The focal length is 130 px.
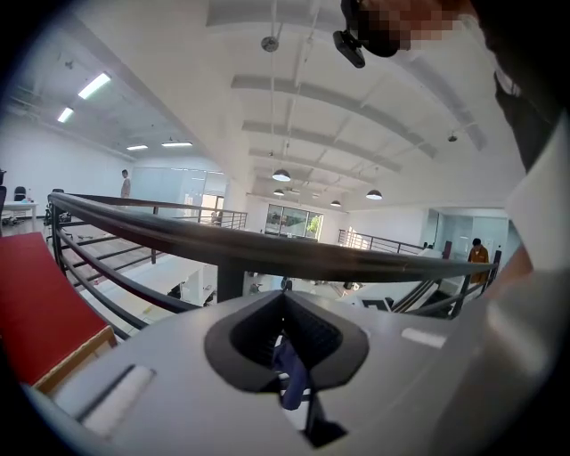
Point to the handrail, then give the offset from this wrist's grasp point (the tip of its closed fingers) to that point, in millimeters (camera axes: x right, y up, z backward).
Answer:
[268, 250], offset (-35, 11, -136)

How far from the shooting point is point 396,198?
3929mm

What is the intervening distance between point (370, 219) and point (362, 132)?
3821mm

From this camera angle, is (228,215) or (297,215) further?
(297,215)

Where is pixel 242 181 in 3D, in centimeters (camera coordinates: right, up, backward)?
(-168.2, 194.1, -533.4)

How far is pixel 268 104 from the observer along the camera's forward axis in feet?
8.482

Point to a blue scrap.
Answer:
(290,373)

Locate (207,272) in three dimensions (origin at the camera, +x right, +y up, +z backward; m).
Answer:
(-2.608, -1.518, -4.173)

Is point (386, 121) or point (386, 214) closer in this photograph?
point (386, 121)

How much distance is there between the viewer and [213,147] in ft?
7.909

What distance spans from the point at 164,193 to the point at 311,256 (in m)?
6.435

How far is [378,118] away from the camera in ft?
6.993

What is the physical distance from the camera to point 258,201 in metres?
7.441

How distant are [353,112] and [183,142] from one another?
15.561 ft

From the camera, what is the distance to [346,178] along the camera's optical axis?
5.566 metres

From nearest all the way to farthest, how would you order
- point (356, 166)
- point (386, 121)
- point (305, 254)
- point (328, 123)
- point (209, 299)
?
point (305, 254)
point (386, 121)
point (328, 123)
point (209, 299)
point (356, 166)

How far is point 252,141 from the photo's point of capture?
419.5 cm

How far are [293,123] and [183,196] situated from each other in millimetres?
4582

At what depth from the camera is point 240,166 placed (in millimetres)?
4478
